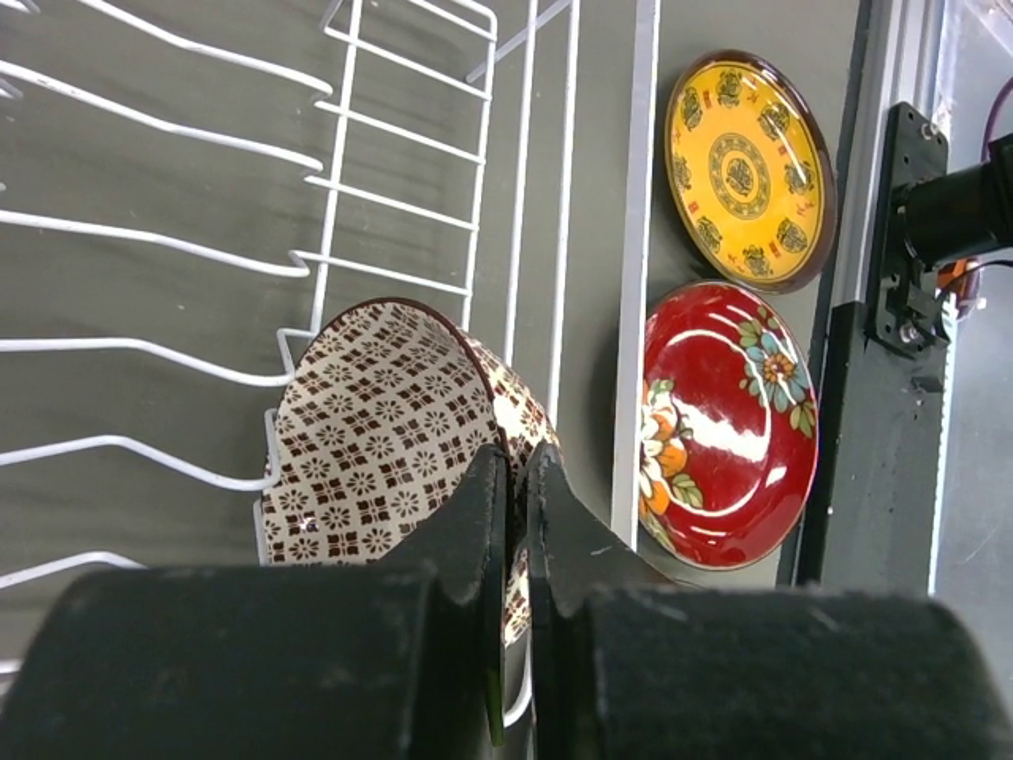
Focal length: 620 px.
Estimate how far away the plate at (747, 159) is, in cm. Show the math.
True size ≈ 14.9 cm
Opposite edges: (722, 51), (776, 290)
Size in the image = sqrt((776 - 722)^2 + (290 - 51)^2) = 245 px
Distance from the camera = focal length * true size / size in the image = 620 * 14.9 / 245 = 37.7 cm
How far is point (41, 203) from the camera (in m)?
0.207
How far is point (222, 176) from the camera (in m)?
0.237
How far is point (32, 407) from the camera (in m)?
0.201
